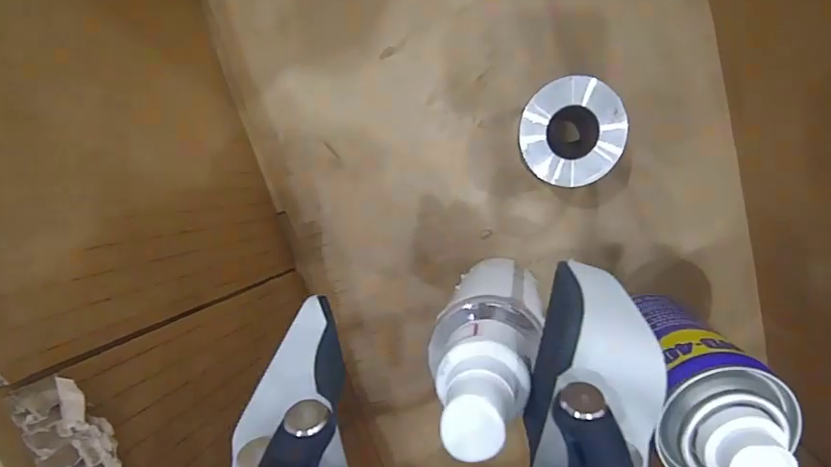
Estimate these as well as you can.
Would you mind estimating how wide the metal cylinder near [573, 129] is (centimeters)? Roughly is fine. Close to 4cm.
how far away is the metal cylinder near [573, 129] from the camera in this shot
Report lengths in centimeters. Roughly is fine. Around 17cm.
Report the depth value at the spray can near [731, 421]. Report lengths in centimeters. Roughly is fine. 13cm, roughly.
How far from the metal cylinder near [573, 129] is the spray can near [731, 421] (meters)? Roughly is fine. Best guess: 0.11m.
